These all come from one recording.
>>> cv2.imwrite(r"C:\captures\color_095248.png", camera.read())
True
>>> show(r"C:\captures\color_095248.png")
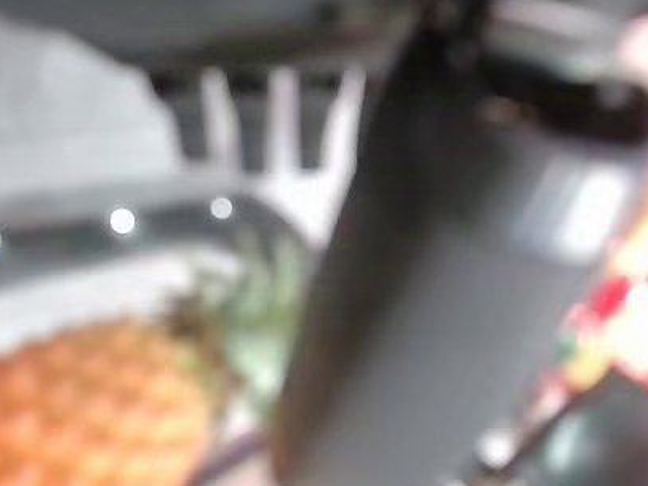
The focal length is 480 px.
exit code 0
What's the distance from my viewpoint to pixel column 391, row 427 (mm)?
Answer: 71
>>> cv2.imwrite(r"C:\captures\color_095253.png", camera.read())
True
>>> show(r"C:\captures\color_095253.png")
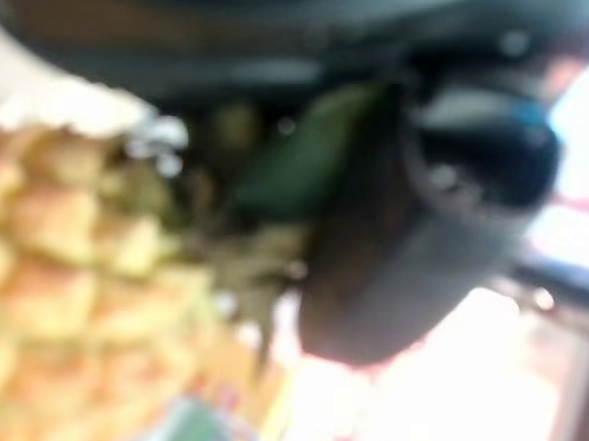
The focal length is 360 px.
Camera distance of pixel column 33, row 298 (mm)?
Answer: 60
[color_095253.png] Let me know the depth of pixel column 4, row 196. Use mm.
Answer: 62
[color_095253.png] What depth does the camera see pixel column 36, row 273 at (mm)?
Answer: 60
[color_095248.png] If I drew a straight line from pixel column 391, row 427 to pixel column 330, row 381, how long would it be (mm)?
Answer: 10
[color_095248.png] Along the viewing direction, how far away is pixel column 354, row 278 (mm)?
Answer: 63
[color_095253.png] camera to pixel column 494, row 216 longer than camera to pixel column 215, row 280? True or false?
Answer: false
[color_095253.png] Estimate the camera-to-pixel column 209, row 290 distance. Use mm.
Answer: 83
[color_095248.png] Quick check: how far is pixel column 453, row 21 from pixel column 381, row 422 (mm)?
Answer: 53
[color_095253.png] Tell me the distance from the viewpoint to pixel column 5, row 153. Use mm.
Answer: 66
